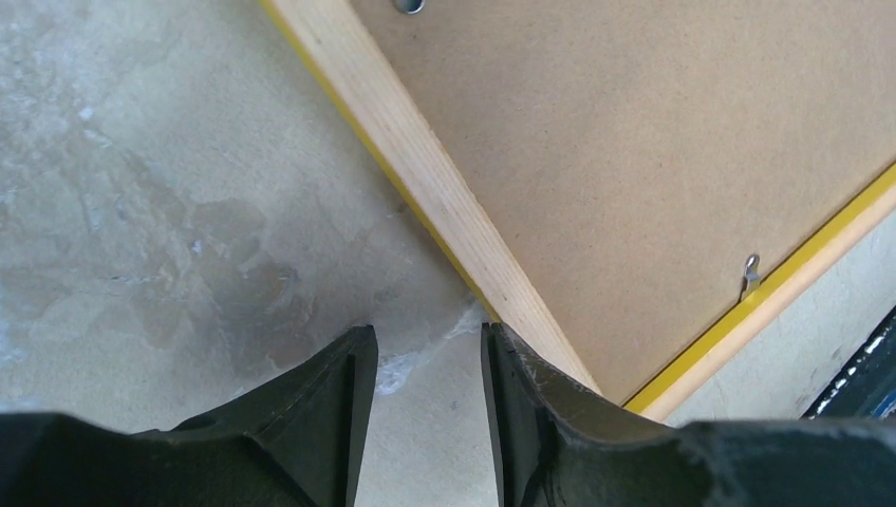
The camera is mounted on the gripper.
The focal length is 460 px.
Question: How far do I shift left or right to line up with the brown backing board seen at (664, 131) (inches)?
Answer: 3.3 to the right

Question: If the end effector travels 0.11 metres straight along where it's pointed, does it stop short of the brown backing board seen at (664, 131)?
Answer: No.

